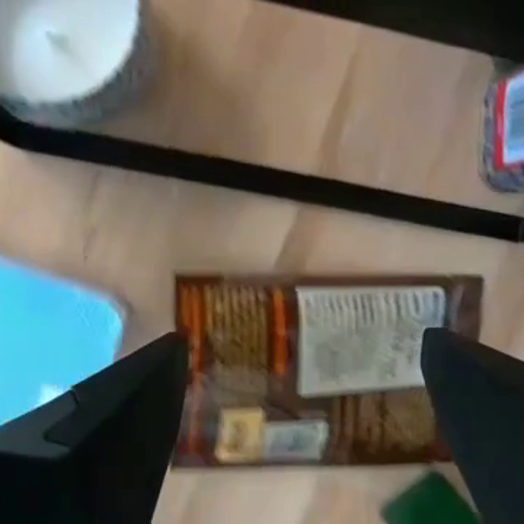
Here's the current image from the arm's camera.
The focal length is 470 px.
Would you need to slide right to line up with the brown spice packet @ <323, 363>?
Yes.
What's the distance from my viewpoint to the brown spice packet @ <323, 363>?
17.5 cm.
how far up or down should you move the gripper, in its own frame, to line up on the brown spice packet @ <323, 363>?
3.8 cm down.
